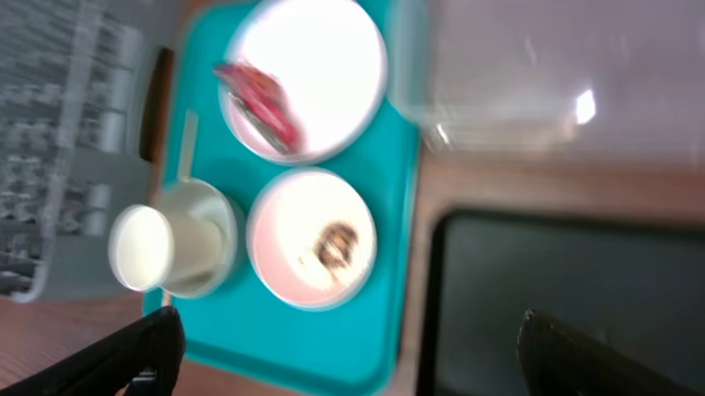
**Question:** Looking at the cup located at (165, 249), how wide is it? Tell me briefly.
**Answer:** Maybe 66 millimeters.

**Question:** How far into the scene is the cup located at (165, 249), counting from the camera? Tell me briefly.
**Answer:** About 317 millimeters from the camera.

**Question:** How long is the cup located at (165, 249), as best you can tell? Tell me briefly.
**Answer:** 104 millimeters.

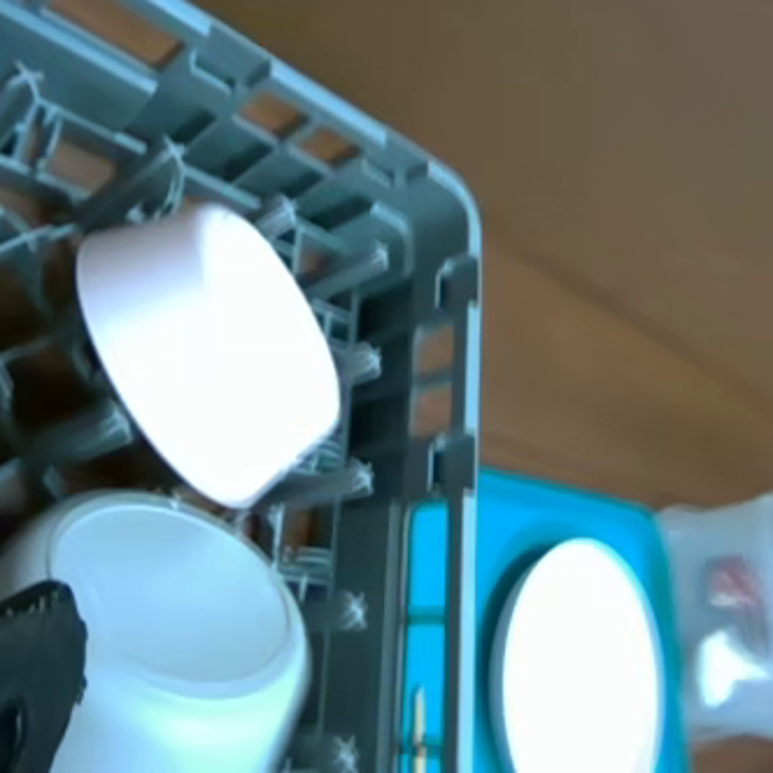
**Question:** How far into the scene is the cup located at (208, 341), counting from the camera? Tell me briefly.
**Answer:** About 251 millimeters from the camera.

